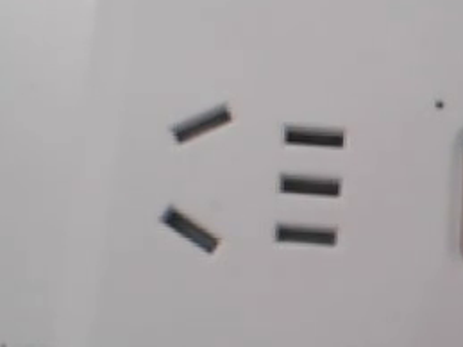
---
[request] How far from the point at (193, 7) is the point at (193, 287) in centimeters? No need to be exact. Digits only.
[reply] 4
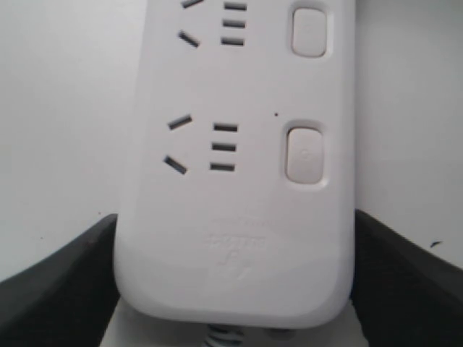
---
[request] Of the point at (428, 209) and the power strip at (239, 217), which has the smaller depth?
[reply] power strip at (239, 217)
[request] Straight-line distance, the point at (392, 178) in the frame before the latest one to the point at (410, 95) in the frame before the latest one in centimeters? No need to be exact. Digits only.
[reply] 1
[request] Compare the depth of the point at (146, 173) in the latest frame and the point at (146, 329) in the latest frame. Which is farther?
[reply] point at (146, 329) in the latest frame
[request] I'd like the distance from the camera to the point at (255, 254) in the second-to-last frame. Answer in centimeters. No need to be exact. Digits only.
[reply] 11
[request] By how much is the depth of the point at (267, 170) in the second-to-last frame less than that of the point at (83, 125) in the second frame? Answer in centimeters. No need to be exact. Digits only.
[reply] 3
